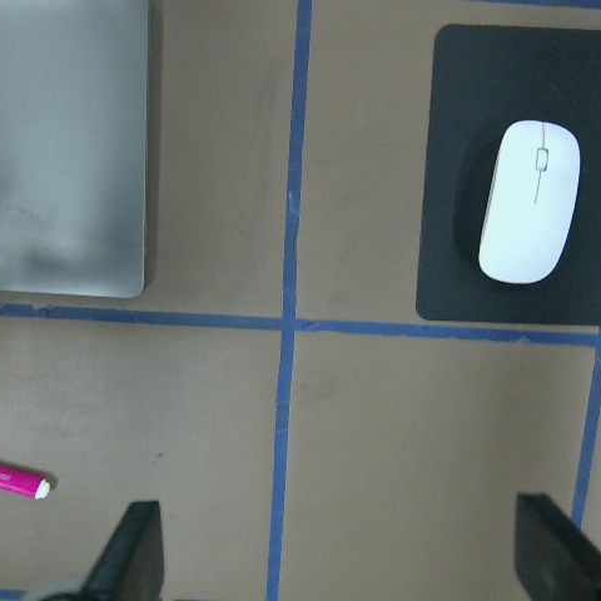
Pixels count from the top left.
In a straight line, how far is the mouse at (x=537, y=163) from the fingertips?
31.8 centimetres

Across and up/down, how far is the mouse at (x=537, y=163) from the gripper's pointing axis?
right by 15.4 centimetres and up by 12.4 centimetres

